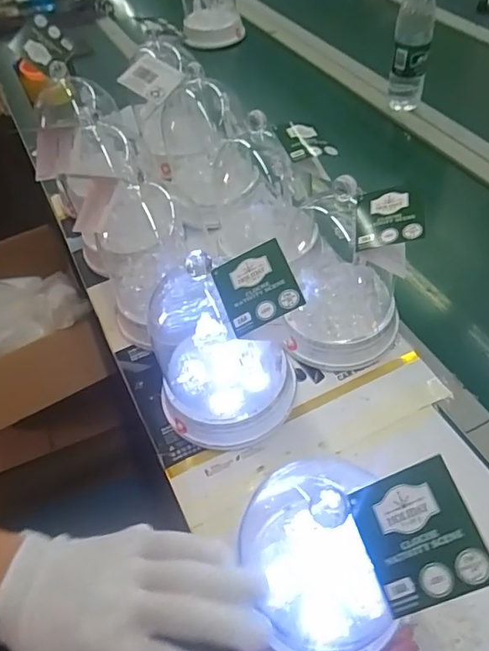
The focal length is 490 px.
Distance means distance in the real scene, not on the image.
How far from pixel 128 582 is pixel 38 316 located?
35.13 inches

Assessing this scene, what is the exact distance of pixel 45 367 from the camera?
0.99 m

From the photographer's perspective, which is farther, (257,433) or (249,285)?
(257,433)

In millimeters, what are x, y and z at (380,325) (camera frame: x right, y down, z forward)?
(162, 0, 571)

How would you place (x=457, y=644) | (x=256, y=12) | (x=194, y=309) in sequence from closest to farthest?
(x=457, y=644) → (x=194, y=309) → (x=256, y=12)

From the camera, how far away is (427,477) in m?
0.27

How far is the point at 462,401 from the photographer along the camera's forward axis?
54.9cm

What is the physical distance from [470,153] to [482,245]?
26.7 cm

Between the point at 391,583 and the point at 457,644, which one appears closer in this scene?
the point at 391,583

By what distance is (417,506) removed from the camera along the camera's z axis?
26.9 centimetres

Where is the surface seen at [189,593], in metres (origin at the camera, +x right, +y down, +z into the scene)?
(-0.031, 0.154, 0.276)

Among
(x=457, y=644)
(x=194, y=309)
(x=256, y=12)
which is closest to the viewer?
(x=457, y=644)

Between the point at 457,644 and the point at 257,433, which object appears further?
the point at 257,433

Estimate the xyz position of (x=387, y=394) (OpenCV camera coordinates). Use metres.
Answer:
(0.168, 0.082, 0.560)

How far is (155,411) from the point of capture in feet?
1.90

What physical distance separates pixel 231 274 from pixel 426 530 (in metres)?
0.25

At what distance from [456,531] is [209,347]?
358 millimetres

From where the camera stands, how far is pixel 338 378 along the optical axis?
1.902 feet

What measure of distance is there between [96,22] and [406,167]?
0.94 metres

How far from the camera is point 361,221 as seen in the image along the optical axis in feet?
1.54

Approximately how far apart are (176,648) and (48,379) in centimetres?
80.1

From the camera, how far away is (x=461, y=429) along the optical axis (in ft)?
1.73

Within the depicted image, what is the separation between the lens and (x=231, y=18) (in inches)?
48.15
